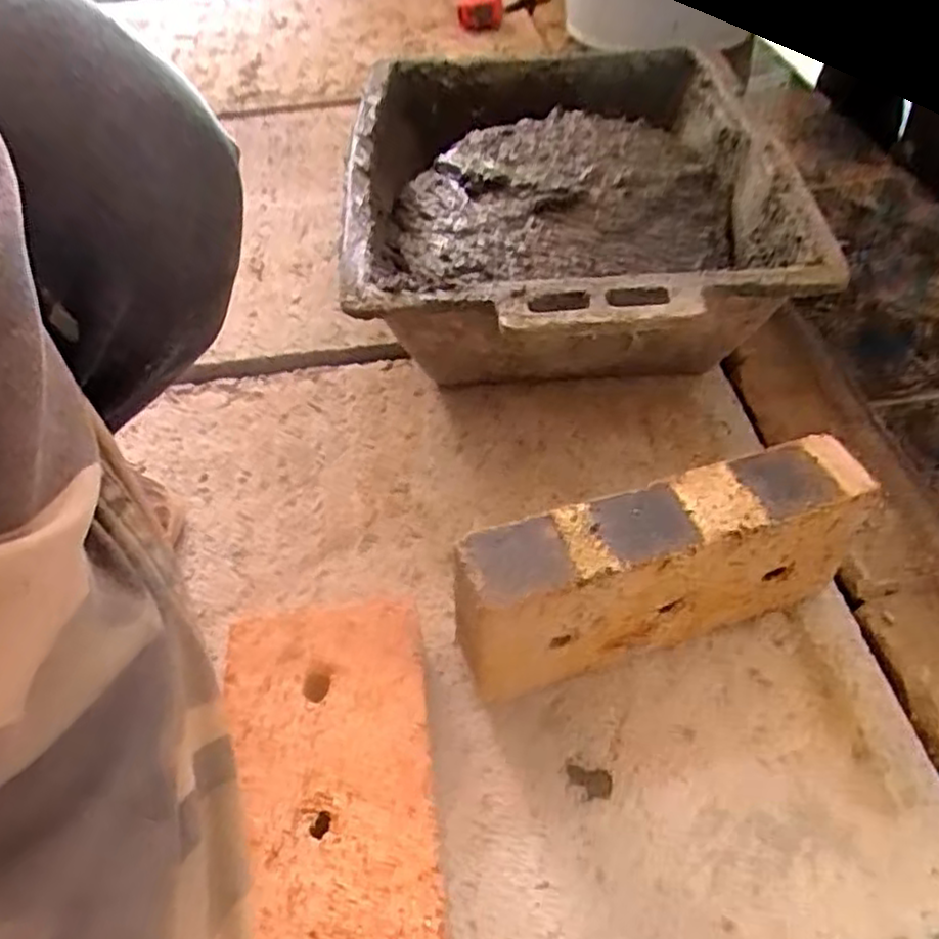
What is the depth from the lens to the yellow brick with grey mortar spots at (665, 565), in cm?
44.6
